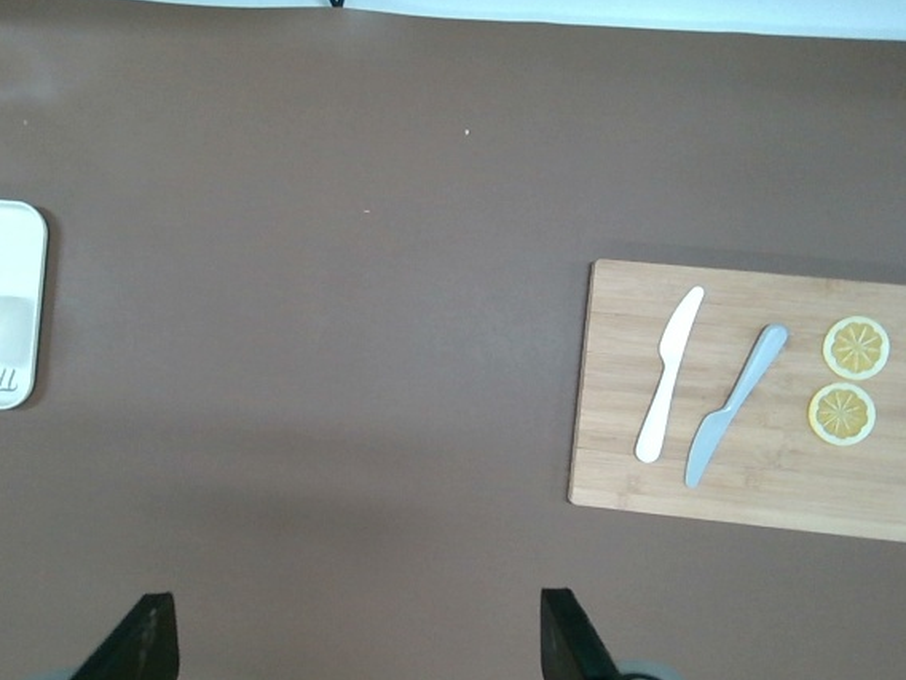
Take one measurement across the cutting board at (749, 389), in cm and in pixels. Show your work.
Actual size ≈ 23.6 cm
Opposite edges: (736, 522), (762, 274)
Size in pixels = √((762 - 736)² + (522 - 274)²) = 249 px
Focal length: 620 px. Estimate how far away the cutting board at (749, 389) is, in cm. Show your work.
Distance = focal length · actual size / size in pixels = 620 · 23.6 / 249 = 58.8 cm
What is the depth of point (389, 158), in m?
0.625
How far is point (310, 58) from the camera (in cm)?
63.3
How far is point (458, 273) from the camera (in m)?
0.619
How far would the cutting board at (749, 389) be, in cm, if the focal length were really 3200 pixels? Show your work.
Distance = focal length · actual size / size in pixels = 3200 · 23.6 / 249 = 303.3 cm
